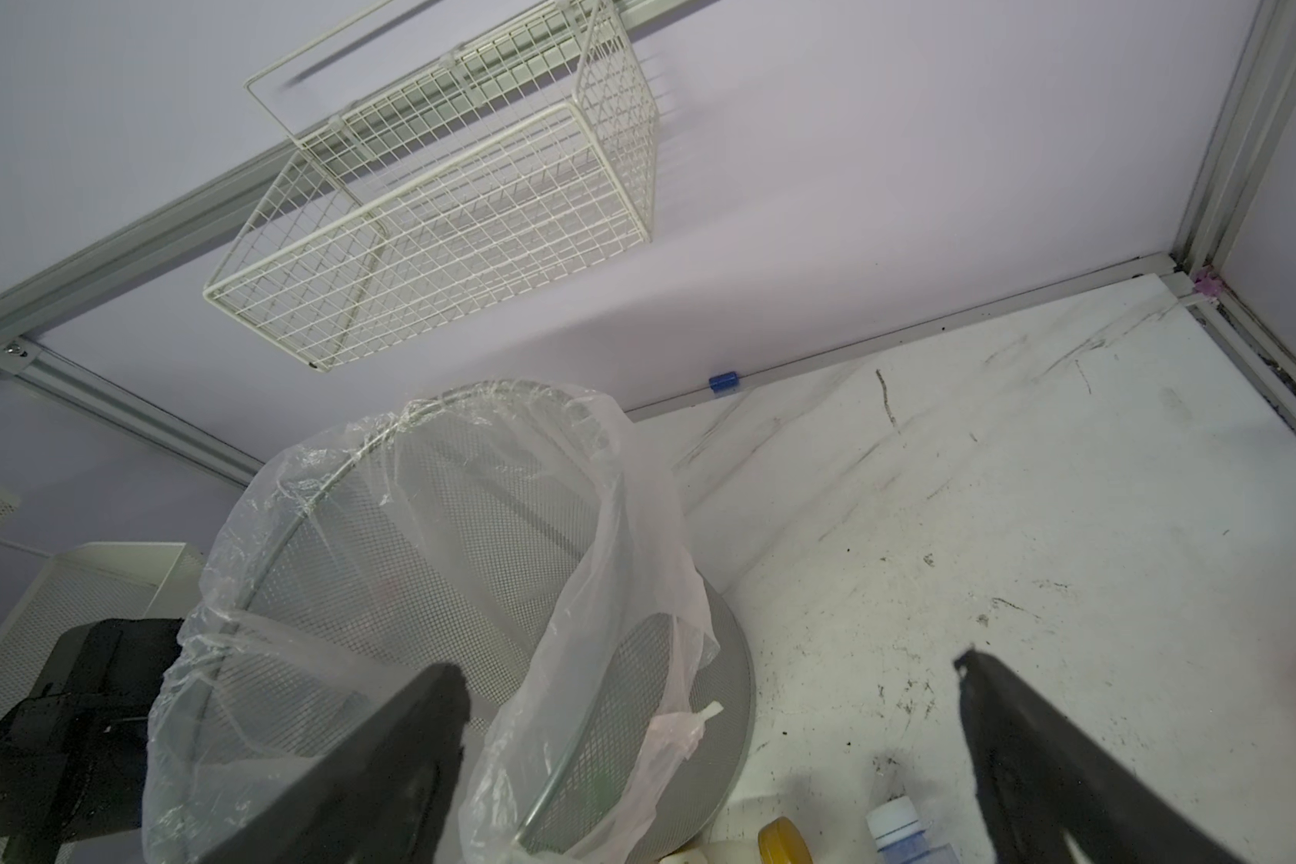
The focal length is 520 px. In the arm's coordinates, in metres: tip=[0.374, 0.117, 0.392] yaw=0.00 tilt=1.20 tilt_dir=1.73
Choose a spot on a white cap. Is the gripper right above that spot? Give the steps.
White cap: pixel (895, 817)
Going straight down, the gripper lands at: (902, 806)
Offset right in the picture ≈ -0.005 m
Offset up in the picture ≈ -0.005 m
Picture right, in the arm's axes = (cos(yaw), sin(yaw)) = (cos(0.00), sin(0.00)) = (1.000, 0.000)
Picture up, in the arm's axes = (-sin(yaw), cos(yaw)) = (0.000, 1.000)
Move = offset right × picture right + offset up × picture up = -0.005 × (1.000, 0.000) + (-0.005) × (0.000, 1.000) = (-0.005, -0.005) m
New position = tip + move = (0.374, 0.117) + (-0.005, -0.005) = (0.369, 0.112) m
Length of the move = √((-0.005)² + (-0.005)²) = 0.007 m
Lined up (within 0.02 m)? 0.007 < 0.02, so yes
